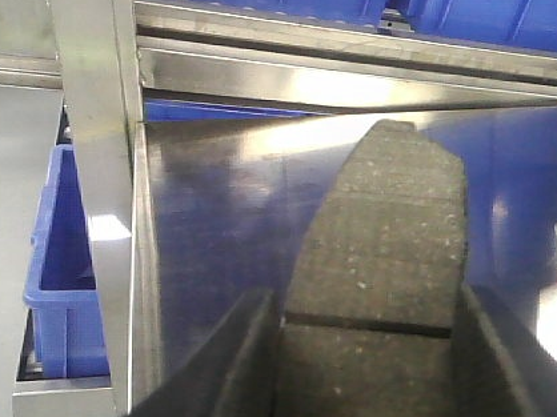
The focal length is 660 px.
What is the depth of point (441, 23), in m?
0.770
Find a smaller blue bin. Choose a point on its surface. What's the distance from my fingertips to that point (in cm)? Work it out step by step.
Where the fingertips would meet: at (370, 331), depth ≈ 12.0 cm
Smaller blue bin: at (60, 295), depth ≈ 80.8 cm
Ahead = object depth - fingertip depth = 80.8 - 12.0 = 68.8 cm
Right of the fingertips ≈ -37.6 cm
Down from the fingertips ≈ 12.6 cm
Distance = √(ahead² + right² + down²) = √(68.8² + (-37.6)² + 12.6²) = 79.4 cm
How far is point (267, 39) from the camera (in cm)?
67.2
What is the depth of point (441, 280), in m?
0.121
